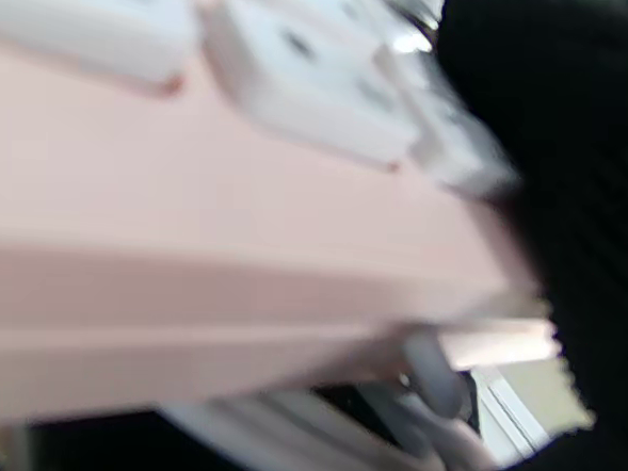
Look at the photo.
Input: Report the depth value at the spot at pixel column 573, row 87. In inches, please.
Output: Approximately 2.7 in.
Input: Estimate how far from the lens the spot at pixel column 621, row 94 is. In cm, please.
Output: Approximately 6.6 cm.
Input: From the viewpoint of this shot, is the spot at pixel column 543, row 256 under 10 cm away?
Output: Yes.
